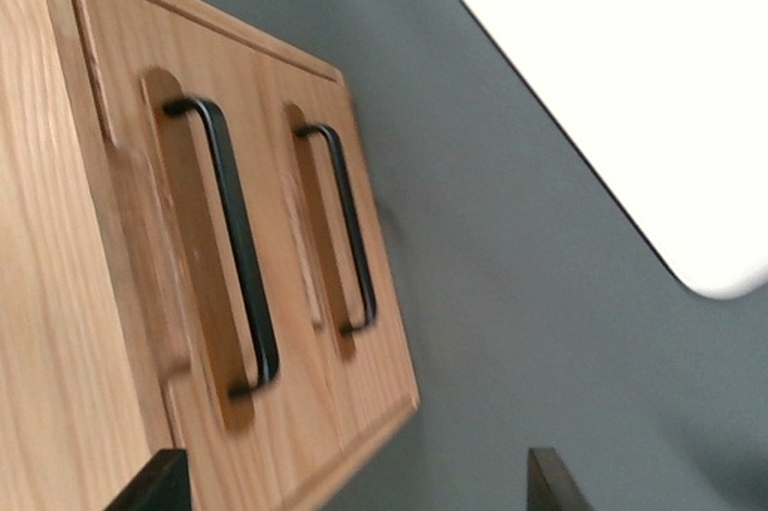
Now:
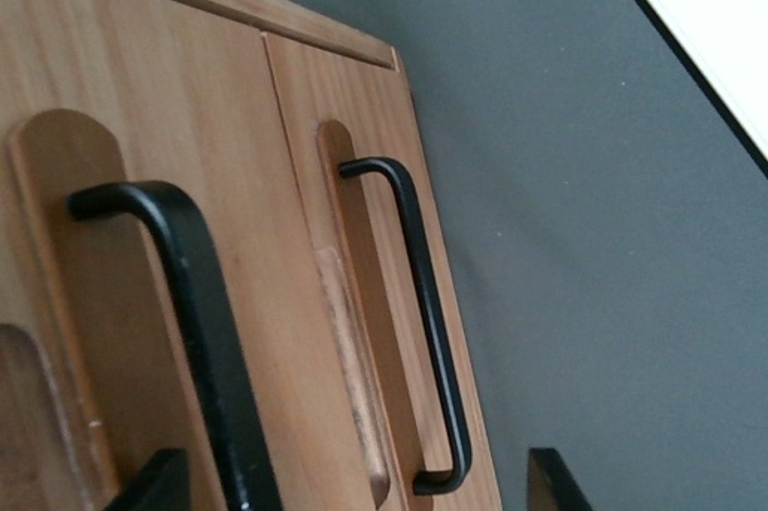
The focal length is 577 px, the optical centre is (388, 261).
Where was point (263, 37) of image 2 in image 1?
[250, 52]
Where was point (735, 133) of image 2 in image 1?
[558, 121]
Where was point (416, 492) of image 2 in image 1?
[343, 335]
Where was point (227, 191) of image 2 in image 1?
[229, 124]
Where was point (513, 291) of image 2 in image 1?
[425, 238]
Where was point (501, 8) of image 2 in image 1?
[410, 44]
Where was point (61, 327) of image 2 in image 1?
[158, 158]
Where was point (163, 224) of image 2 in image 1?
[205, 111]
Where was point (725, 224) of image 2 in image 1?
[557, 181]
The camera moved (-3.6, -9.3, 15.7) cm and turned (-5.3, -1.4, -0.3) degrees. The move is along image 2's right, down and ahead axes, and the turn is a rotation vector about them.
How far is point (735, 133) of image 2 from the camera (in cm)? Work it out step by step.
Match in image 1: (558, 121)
Lens distortion: small
Corrected for the turn = (558, 121) rotated by (5.3, 1.4, 0.3) degrees = (579, 63)
Shift in x = 579 − 735 = -156 px
Pixels from centre = 579 − 388 = 191 px
Depth = (focal length × move right − pixels from centre × move ahead) ÷ shift = (577 × (-3.6) − 191 × 15.7) ÷ (-156) = (-2077.2 − 2998.7) ÷ (-156) = -5075.9 ÷ (-156) = 32.5 cm
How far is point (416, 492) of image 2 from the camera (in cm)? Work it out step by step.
Match in image 1: (343, 335)
Lens distortion: small
Corrected for the turn = (343, 335) rotated by (5.3, 1.4, 0.3) degrees = (357, 281)
Shift in y = 281 − 492 = -211 px
Pixels from centre = 281 − 261 = 20 px
Depth = (focal length × move down − pixels from centre × move ahead) ÷ shift = (577 × (-9.3) − 20 × 15.7) ÷ (-211) = (-5366.1 − 314) ÷ (-211) = -5680.1 ÷ (-211) = 26.9 cm
